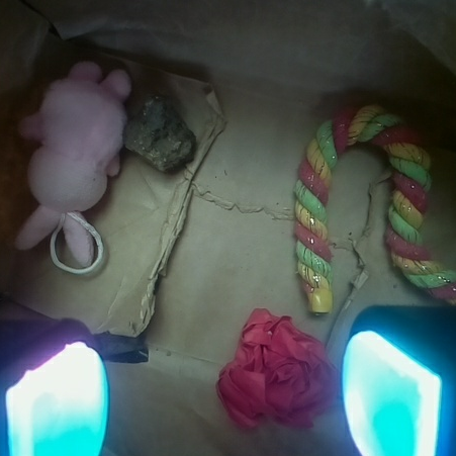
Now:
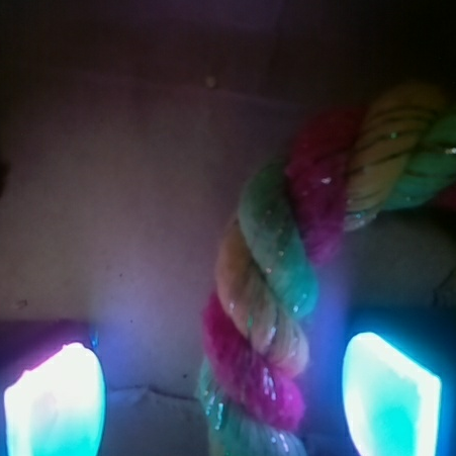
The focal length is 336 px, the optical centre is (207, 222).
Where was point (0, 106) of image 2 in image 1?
[226, 107]
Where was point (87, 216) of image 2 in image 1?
[247, 141]
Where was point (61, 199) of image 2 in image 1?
[240, 135]
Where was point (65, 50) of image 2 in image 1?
[247, 93]
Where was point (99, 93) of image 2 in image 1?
[255, 107]
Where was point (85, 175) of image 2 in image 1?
[248, 129]
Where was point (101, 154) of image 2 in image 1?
[253, 124]
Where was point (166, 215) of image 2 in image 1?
[269, 143]
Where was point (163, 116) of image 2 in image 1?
[272, 115]
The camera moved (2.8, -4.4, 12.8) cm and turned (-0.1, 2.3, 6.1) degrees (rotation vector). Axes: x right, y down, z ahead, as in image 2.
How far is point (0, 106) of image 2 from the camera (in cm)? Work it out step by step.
In image 1: (226, 107)
Lens distortion: too large to triangulate
Depth by eye ≈ 4.9 cm
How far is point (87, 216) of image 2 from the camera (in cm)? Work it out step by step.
In image 1: (247, 141)
Lens distortion: small
Without the rotation = (247, 141) rotated by (0.1, -2.3, -6.1) degrees = (225, 138)
Parallax in x = 225 - 87 = 138 px
Pixels from centre = 225 - 207 = 18 px
Depth = (focal length * move right - pixels from centre * move ahead) / parallax = (336 * 2.8 - 18 * 12.8) / 138 = (940.8 - 230.4) / 138 = 710.4 / 138 = 5.1 cm
